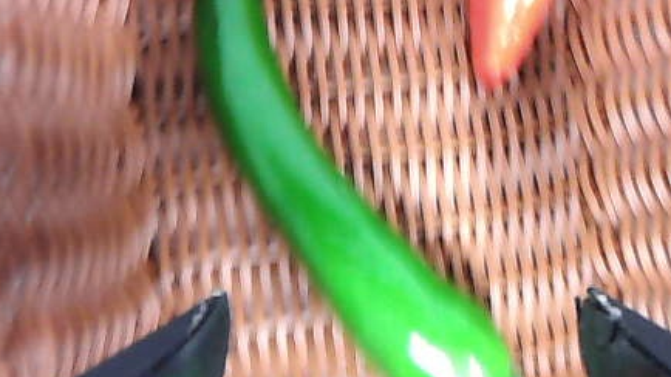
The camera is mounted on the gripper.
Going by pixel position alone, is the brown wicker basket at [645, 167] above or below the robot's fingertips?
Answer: In the photo, the brown wicker basket at [645, 167] is above the robot's fingertips.
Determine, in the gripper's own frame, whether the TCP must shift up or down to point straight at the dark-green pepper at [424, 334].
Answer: Move the gripper down.
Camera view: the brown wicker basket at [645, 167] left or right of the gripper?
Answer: Right.
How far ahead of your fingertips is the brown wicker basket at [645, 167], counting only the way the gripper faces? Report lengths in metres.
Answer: About 0.082 m, forward only.
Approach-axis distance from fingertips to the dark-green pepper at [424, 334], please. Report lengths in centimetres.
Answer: Still 3.6 cm.
